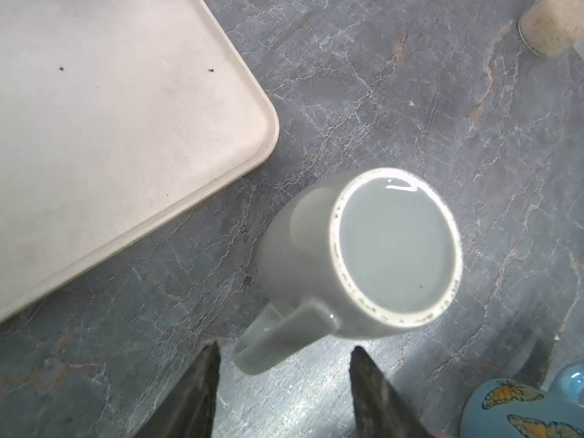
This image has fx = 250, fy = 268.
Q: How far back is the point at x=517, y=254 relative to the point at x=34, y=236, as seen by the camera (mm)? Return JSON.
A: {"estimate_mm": 89}
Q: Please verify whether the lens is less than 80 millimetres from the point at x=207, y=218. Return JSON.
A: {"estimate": false}
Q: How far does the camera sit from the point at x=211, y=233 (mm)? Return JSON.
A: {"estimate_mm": 171}
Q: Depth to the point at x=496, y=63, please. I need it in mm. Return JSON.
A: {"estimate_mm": 283}
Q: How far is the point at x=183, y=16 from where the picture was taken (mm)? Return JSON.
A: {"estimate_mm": 196}
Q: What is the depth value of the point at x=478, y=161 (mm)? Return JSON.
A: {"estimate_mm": 244}
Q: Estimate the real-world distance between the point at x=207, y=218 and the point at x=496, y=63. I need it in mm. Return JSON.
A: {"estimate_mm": 353}
